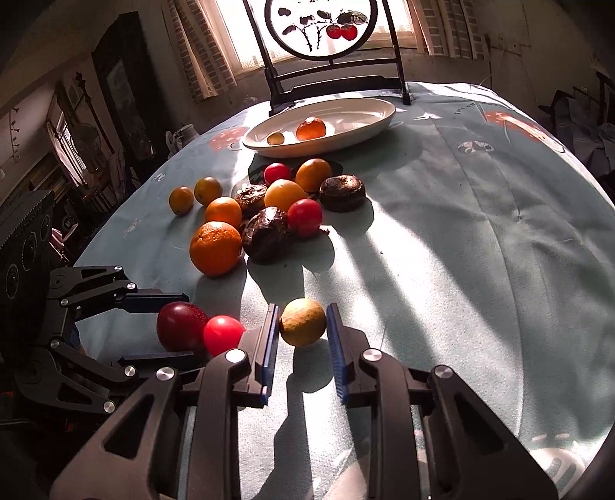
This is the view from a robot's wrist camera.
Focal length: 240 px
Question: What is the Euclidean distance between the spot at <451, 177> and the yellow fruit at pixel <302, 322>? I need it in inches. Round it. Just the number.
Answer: 8

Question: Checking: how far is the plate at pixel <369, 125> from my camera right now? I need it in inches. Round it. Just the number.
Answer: 10

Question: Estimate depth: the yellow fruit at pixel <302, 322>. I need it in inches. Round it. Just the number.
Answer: 5

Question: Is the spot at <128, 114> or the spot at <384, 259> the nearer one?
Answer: spot at <384, 259>

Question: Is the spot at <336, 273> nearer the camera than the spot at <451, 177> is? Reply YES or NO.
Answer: YES

